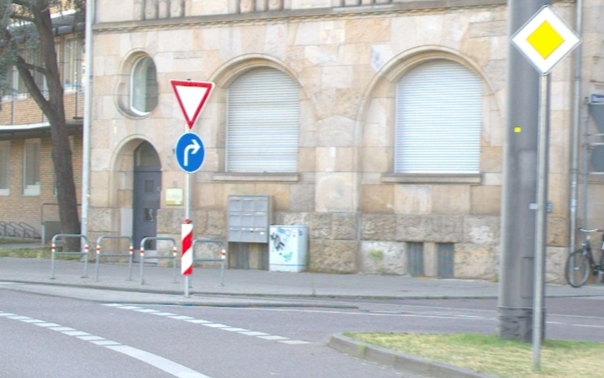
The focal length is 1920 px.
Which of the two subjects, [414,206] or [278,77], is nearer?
[414,206]

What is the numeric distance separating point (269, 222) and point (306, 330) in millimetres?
19141

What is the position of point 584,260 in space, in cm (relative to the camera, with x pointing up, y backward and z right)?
(-136, -3641, 536)

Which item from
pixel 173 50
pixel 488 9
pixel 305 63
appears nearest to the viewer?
pixel 488 9

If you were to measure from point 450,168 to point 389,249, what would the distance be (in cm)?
212

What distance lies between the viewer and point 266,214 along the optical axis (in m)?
41.6

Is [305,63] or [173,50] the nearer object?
[305,63]

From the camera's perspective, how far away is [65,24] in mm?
48503

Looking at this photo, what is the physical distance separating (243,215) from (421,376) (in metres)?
26.0

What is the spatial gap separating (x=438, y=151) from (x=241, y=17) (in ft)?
19.3

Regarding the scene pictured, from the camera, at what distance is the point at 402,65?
3944 centimetres

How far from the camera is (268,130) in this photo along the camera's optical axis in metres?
42.5

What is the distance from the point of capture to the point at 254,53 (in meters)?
42.1

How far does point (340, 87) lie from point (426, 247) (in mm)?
3933

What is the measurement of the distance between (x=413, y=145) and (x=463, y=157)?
133cm

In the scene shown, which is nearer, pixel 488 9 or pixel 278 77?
pixel 488 9

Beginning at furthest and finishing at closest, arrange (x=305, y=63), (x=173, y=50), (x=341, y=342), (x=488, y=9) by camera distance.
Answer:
(x=173, y=50)
(x=305, y=63)
(x=488, y=9)
(x=341, y=342)

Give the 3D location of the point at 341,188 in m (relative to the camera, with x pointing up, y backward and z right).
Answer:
(0.01, -40.43, 0.82)

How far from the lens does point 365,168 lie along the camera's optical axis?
40.0 meters

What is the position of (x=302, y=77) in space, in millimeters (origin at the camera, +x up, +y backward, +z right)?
(2393, -41814, 20)

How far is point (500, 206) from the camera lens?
38036 mm

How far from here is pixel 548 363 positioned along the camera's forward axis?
54.2ft

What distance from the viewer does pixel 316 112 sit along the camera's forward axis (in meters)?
41.2
